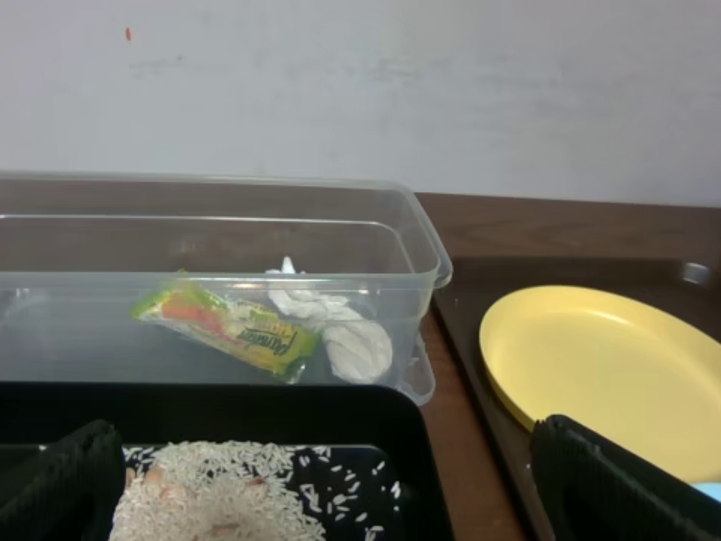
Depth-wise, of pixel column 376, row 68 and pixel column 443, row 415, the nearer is pixel column 443, row 415.
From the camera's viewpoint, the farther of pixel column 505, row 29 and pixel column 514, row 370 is pixel column 505, row 29.
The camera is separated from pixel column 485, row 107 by 57cm.
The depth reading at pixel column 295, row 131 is 57cm.
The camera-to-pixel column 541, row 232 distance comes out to 55cm.
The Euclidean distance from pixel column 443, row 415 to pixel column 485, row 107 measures 39cm.
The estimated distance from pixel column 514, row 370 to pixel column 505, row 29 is 38cm.
